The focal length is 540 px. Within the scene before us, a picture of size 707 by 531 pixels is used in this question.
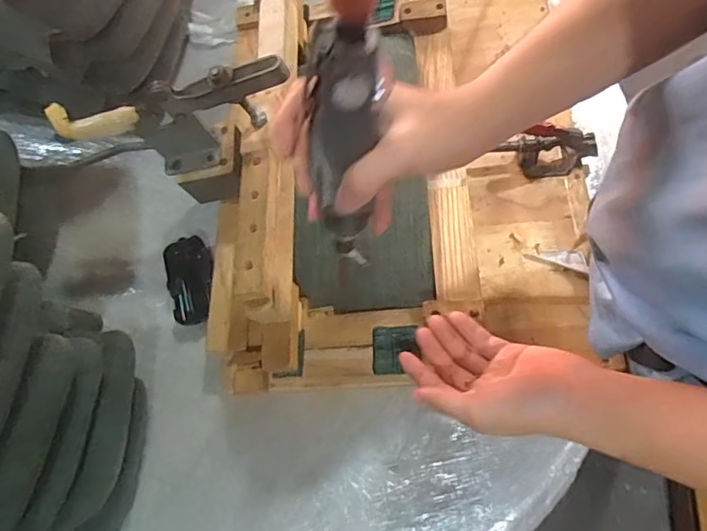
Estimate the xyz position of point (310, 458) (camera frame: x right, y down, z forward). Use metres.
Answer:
(-0.046, 0.206, 0.572)

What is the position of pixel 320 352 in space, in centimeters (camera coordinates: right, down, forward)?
(-3.4, 9.0, 55.5)

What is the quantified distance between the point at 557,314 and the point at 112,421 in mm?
467

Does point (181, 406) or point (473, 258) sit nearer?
point (473, 258)

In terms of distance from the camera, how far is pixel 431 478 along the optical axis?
21.49 inches

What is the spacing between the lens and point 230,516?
1.831ft

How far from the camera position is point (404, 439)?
564 millimetres

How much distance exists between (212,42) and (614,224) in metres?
0.669

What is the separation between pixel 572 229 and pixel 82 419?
53.9 centimetres

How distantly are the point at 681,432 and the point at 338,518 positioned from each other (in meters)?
0.336

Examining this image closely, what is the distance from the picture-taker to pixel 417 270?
1.846 feet

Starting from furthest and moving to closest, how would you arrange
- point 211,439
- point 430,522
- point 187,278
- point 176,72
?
point 176,72 → point 187,278 → point 211,439 → point 430,522

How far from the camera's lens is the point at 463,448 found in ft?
1.811

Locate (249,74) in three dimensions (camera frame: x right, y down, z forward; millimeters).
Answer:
(-96, -177, 495)

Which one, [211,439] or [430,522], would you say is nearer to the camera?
[430,522]

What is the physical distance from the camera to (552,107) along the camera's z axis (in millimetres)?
374

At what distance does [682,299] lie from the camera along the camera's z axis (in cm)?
33.3

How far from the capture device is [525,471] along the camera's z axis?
0.542 meters

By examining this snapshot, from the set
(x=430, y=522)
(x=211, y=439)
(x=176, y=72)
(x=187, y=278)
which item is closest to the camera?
(x=430, y=522)

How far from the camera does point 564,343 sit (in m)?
0.547

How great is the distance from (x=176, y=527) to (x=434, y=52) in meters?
0.623

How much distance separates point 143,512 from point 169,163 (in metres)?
0.383

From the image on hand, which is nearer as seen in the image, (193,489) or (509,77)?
(509,77)
